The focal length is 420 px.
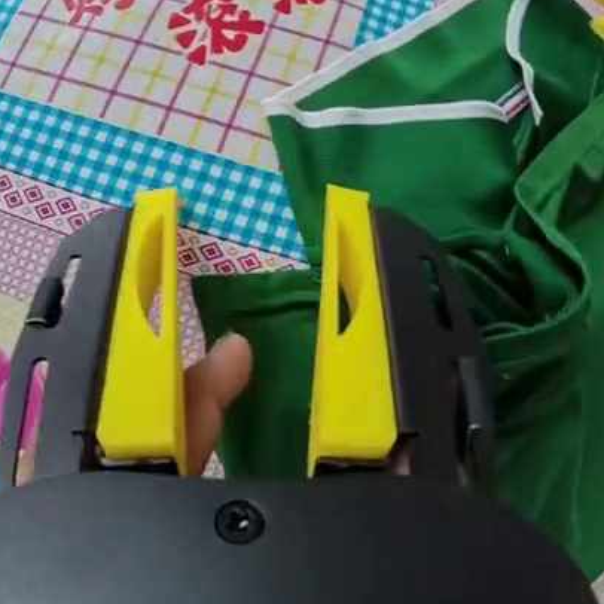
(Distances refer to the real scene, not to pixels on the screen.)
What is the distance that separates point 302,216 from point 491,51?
127 mm

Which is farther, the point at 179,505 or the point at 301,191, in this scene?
the point at 301,191

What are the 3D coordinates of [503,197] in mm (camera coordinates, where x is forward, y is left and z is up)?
(164, -87, 41)

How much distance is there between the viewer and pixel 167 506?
5.4 cm

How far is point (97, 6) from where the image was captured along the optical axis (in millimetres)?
143

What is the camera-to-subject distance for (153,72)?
15.1 centimetres

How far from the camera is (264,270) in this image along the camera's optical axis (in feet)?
0.54

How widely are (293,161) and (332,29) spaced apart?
0.231ft

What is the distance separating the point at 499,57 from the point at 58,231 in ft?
0.72

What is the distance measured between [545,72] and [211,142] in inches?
6.60

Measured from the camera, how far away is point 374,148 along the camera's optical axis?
0.16 m

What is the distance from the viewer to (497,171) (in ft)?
0.53

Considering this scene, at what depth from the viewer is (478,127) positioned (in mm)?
162

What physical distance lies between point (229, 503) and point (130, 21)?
0.19 meters

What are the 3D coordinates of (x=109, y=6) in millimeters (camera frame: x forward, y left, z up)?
(144, 88, 132)

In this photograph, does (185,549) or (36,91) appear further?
(36,91)

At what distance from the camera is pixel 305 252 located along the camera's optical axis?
168mm

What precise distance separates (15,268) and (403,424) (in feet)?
0.52

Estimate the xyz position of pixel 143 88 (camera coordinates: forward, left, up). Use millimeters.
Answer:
(151, 67, 88)

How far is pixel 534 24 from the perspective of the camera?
0.547ft
